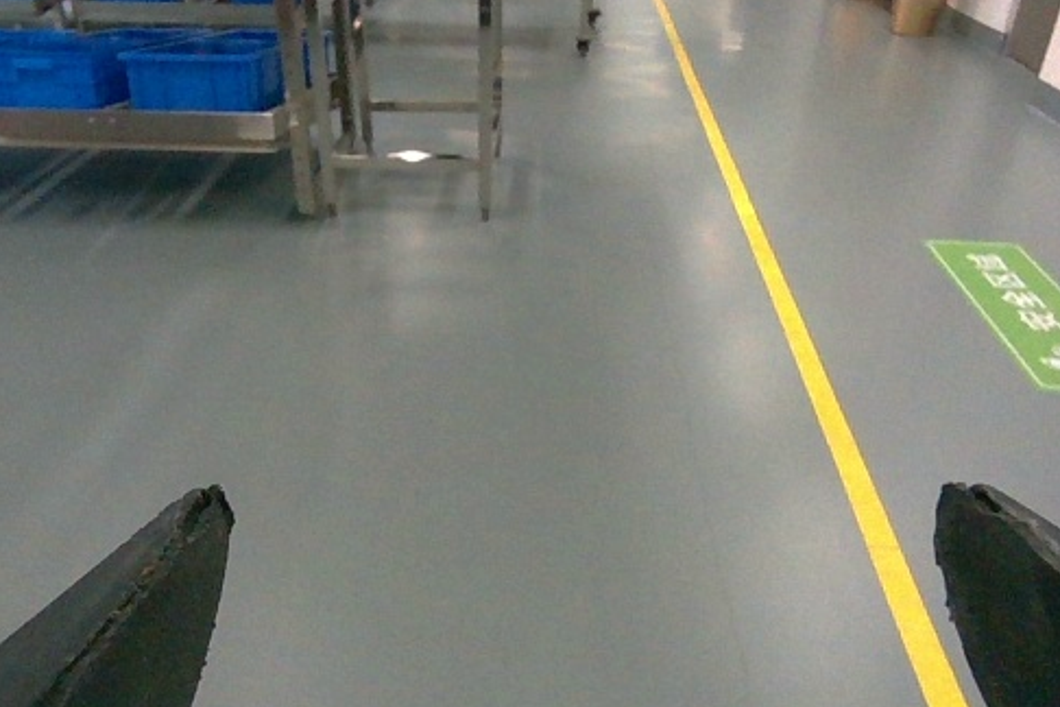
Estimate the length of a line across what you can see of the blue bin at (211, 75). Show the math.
True size ≈ 40.0 cm
Edge pixels: (131, 86), (280, 67)
Apparent size = √((280 - 131)² + (86 - 67)²) = 150 px
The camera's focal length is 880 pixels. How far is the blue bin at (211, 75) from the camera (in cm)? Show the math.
Depth = focal length × true size / apparent size = 880 × 40.0 / 150 = 234.7 cm
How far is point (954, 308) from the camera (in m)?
2.21
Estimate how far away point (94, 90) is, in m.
2.40
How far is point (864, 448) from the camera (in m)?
1.71
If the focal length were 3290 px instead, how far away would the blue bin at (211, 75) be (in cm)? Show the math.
Depth = focal length × true size / apparent size = 3290 × 40.0 / 150 = 877.3 cm
